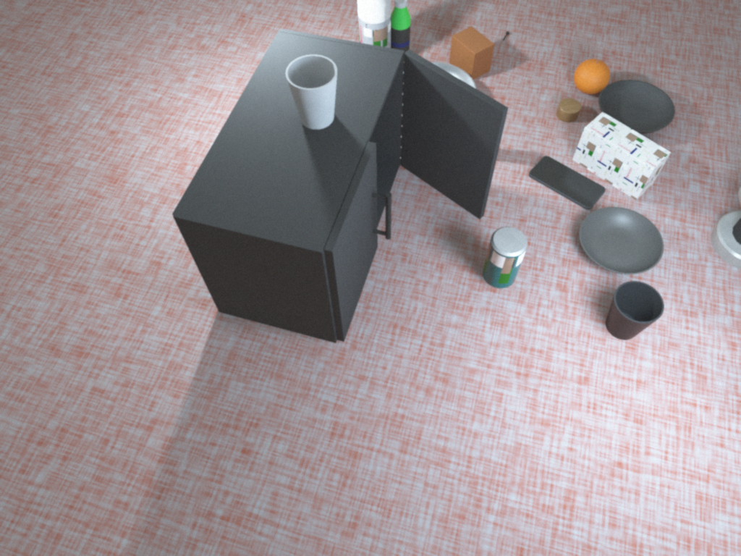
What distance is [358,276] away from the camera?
113.2 cm

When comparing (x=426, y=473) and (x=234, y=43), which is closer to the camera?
(x=426, y=473)

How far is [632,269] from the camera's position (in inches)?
47.56

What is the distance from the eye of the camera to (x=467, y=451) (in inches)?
41.02

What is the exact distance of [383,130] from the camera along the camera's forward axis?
4.239ft

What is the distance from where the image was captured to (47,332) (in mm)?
1174

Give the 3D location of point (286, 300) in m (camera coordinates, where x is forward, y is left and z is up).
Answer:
(1.058, 0.144, -0.038)

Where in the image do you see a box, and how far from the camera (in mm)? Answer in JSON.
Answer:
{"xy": [471, 52], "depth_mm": 1454}

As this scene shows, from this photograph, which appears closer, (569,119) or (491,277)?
(491,277)

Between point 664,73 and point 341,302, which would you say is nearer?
point 341,302

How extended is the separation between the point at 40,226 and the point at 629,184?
4.100 ft

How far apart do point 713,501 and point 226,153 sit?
96.5 centimetres

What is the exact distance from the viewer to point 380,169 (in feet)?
4.463

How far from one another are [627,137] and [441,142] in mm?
396

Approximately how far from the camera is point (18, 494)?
40.11 inches

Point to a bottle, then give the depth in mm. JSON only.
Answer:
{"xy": [400, 26], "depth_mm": 1467}

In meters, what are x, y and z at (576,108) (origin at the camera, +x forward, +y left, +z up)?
(1.417, -0.474, 0.389)

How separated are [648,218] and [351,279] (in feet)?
2.072

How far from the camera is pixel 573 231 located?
1275mm
